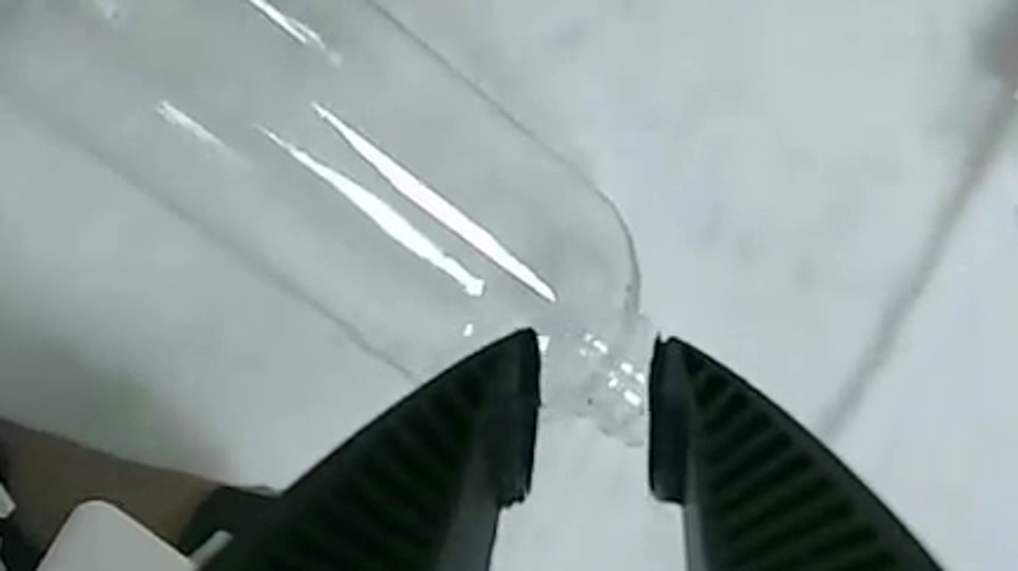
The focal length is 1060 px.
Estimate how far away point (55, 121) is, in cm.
18.2
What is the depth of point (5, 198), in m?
0.187
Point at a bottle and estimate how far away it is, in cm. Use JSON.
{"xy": [161, 24], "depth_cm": 17.8}
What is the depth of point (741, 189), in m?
0.195
